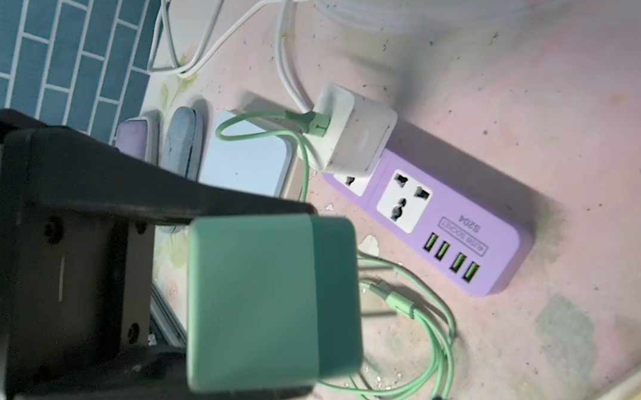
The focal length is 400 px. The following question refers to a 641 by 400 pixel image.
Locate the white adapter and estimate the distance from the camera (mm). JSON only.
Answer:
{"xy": [352, 128], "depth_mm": 275}

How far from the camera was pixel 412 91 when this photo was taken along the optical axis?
33.6 cm

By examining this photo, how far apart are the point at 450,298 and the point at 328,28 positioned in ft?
0.85

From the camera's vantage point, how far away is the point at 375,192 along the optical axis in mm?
315

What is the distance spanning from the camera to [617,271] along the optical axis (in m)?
0.25

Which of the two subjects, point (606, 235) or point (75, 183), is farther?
point (606, 235)

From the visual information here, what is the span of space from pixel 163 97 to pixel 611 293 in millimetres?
573

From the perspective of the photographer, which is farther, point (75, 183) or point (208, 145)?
point (208, 145)

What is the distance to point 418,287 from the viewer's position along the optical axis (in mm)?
322

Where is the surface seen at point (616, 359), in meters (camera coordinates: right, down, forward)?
(0.167, 0.085, 0.248)

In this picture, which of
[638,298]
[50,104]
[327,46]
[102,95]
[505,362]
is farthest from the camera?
[102,95]

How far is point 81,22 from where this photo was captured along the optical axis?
58.3 centimetres

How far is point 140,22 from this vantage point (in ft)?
2.11

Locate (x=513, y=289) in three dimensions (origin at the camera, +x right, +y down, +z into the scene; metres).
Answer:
(0.125, 0.055, 0.282)

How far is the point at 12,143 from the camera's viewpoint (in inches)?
3.68

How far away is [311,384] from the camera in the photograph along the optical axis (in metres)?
0.09

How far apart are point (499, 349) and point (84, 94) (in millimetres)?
674

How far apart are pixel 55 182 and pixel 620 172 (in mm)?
286
